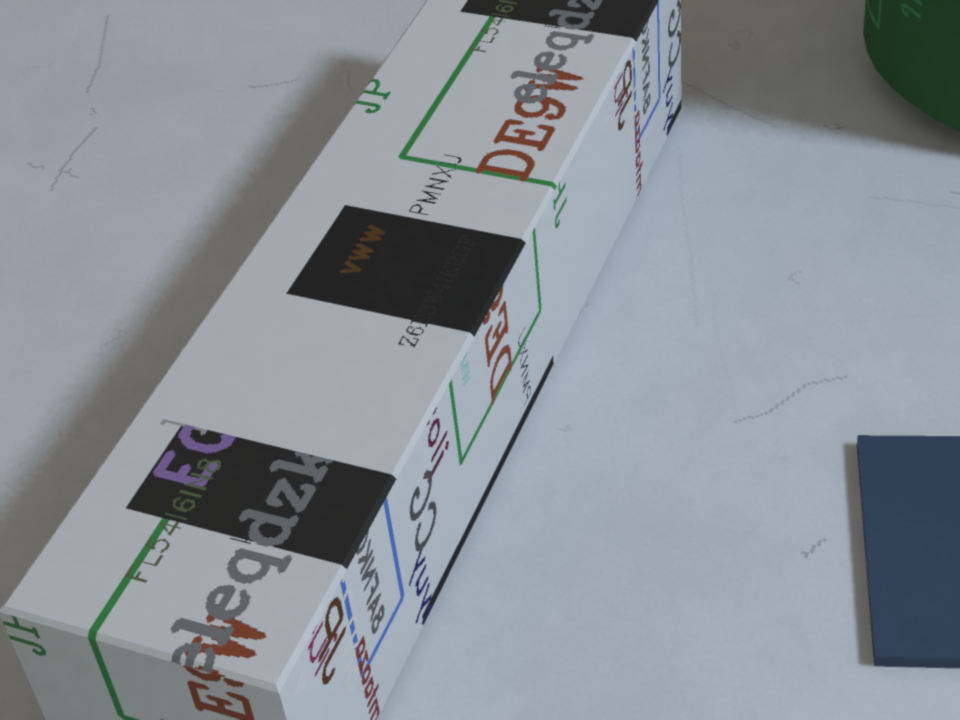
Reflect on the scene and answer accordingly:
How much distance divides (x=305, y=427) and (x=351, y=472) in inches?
0.51

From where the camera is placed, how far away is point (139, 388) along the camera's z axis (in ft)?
1.16

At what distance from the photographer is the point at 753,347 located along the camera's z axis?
1.144 feet

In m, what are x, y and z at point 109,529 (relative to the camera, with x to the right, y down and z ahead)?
(-0.057, 0.026, 0.276)

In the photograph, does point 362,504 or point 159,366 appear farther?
point 159,366

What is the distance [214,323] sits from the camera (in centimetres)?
30.7

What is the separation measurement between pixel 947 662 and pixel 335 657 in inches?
3.92

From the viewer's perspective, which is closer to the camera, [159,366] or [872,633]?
[872,633]

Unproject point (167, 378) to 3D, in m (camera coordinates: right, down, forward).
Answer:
(-0.052, 0.003, 0.299)

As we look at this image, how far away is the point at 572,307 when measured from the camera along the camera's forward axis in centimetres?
35.3

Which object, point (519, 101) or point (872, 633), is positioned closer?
point (872, 633)

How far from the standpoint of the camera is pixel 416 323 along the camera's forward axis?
30.3 centimetres

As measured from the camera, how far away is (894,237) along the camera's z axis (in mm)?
368

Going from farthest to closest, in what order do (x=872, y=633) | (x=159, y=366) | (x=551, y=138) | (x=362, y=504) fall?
(x=159, y=366), (x=551, y=138), (x=872, y=633), (x=362, y=504)

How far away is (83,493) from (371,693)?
0.183 ft

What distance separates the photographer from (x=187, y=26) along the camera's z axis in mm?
445

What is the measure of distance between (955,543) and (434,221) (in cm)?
10.6

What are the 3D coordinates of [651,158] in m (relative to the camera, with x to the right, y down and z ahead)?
(0.037, -0.043, 0.387)

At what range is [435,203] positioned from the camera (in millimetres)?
325

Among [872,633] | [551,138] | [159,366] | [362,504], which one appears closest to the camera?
[362,504]

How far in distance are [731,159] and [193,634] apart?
182 millimetres

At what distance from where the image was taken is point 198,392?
0.30 meters

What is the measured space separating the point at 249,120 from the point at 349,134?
79mm
